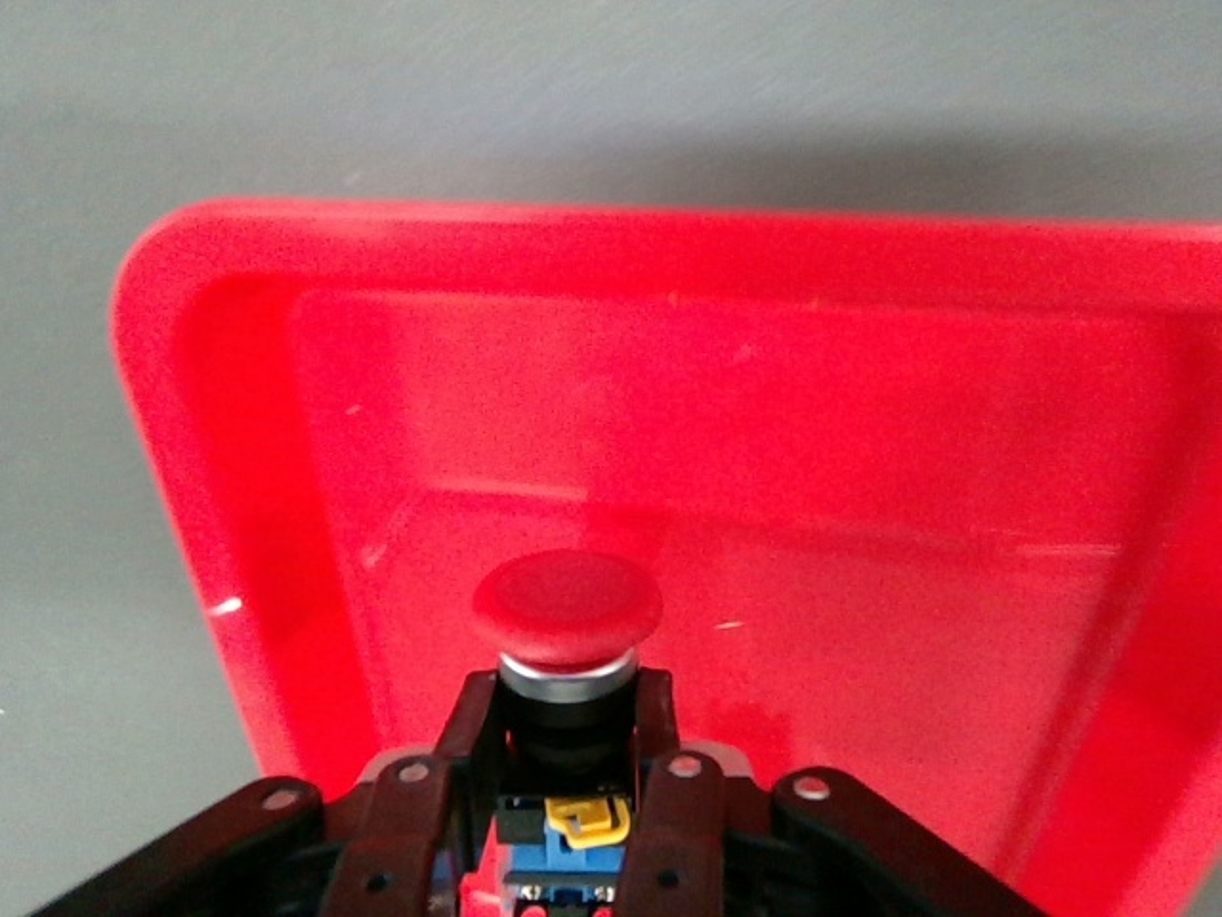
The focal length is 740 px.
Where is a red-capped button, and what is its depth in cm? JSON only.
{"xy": [562, 610], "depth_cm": 14.1}
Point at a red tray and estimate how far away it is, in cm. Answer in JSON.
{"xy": [905, 457], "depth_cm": 17.4}
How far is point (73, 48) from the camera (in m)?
0.155
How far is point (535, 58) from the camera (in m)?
0.144
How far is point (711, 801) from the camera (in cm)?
10.9
